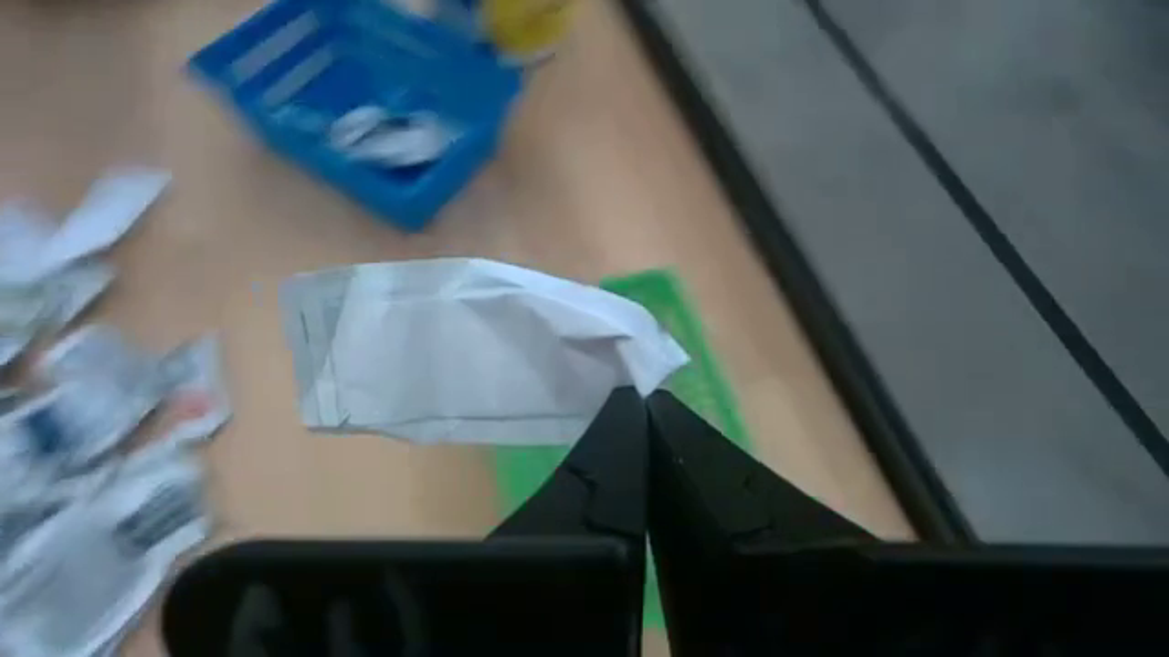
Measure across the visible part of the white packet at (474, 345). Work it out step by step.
Actual size ≈ 4.3 cm
Endpoints: (432, 444), (510, 265)
Size in the image = √((510 - 432)² + (444 - 265)²) = 195 px
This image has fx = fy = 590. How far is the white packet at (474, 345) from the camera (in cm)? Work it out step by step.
Depth = focal length · actual size / size in the image = 590 · 4.3 / 195 = 13.0 cm
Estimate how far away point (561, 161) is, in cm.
40.0
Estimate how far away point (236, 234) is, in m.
0.342
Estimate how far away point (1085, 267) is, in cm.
156.4
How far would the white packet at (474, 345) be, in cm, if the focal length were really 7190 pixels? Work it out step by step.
Depth = focal length · actual size / size in the image = 7190 · 4.3 / 195 = 158.5 cm
